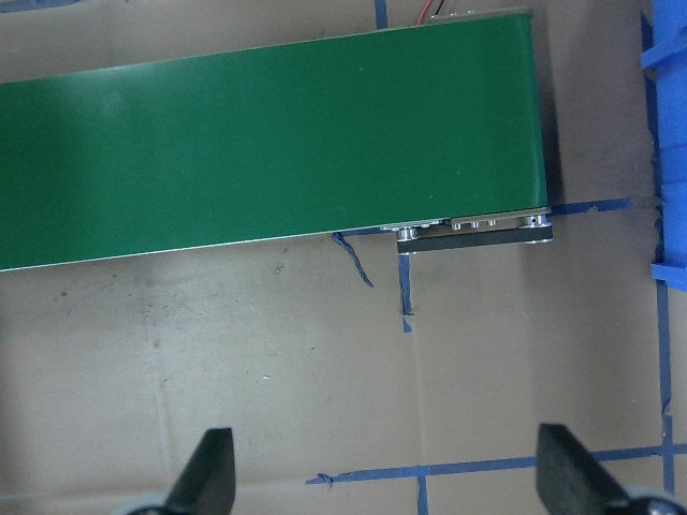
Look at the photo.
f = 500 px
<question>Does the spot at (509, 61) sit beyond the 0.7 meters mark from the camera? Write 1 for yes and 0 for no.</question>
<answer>0</answer>
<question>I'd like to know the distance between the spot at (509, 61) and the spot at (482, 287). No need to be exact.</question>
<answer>0.20 meters</answer>
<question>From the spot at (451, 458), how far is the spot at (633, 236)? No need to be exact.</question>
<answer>0.27 meters</answer>
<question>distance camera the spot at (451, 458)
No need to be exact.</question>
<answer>0.48 meters</answer>
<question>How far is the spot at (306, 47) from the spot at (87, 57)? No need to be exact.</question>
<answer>0.22 meters</answer>
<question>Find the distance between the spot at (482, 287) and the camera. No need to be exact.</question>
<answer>0.47 meters</answer>
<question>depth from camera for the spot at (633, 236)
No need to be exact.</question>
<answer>0.46 meters</answer>
